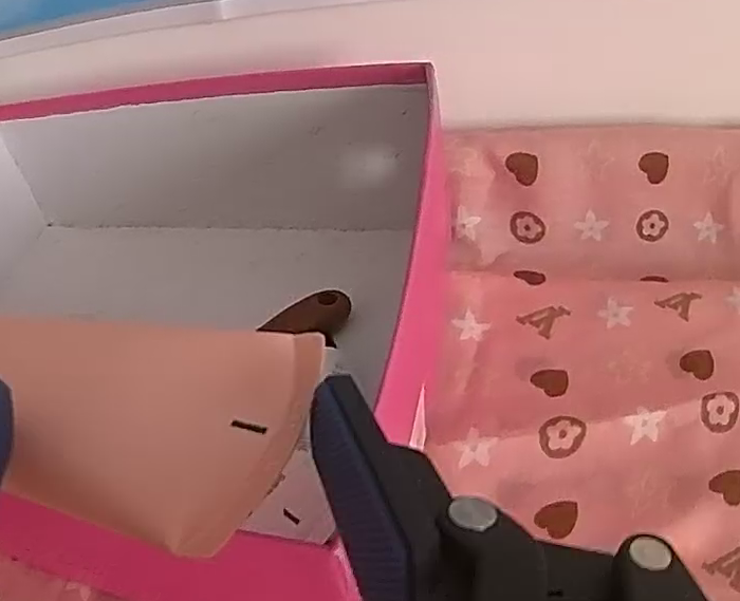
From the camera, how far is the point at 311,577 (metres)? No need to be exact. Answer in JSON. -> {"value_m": 0.16}
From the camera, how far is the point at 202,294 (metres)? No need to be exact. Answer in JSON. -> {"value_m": 0.36}
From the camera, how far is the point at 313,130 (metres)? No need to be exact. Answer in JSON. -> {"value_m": 0.34}
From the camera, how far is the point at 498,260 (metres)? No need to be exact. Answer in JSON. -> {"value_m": 0.37}
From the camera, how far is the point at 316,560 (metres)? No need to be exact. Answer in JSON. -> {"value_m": 0.15}
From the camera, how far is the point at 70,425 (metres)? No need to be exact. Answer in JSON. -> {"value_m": 0.11}
